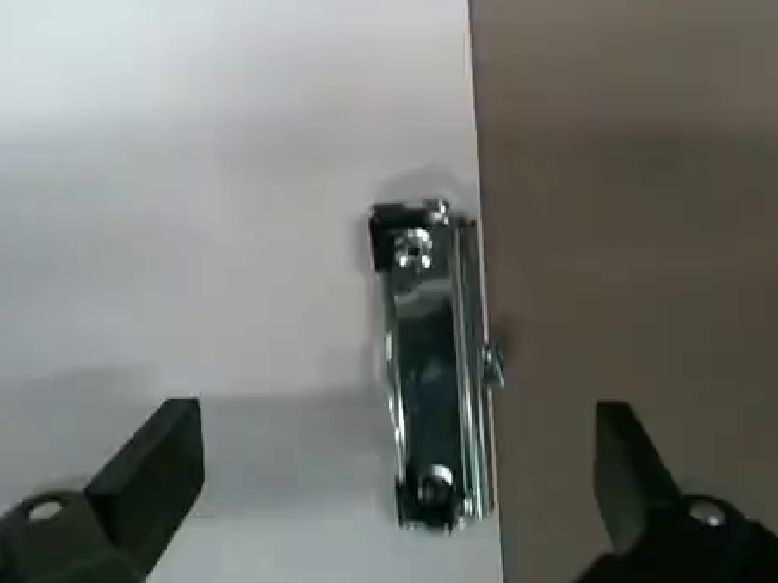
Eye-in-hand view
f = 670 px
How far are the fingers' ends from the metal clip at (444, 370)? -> 1.1 in
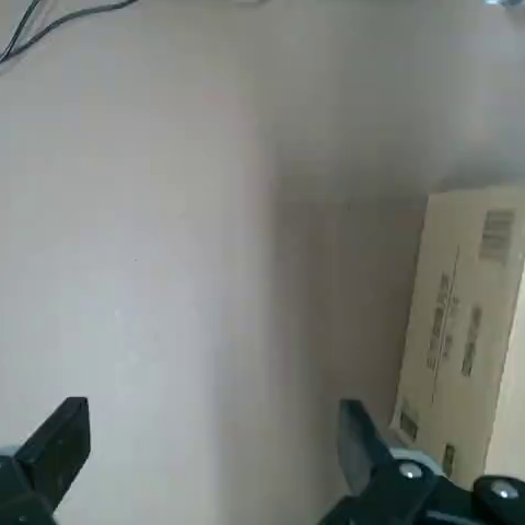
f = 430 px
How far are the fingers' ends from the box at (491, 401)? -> 14.7 in
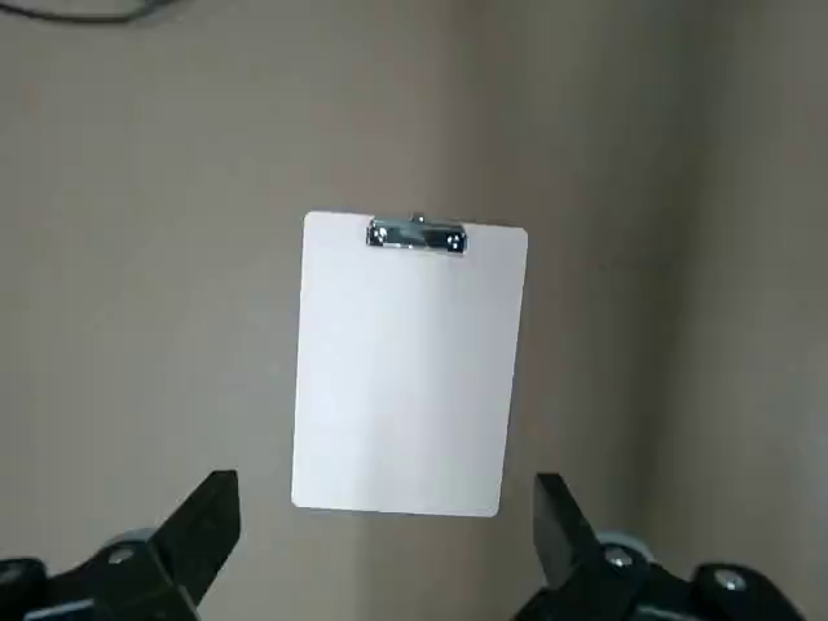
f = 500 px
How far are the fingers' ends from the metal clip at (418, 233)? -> 14.2 in
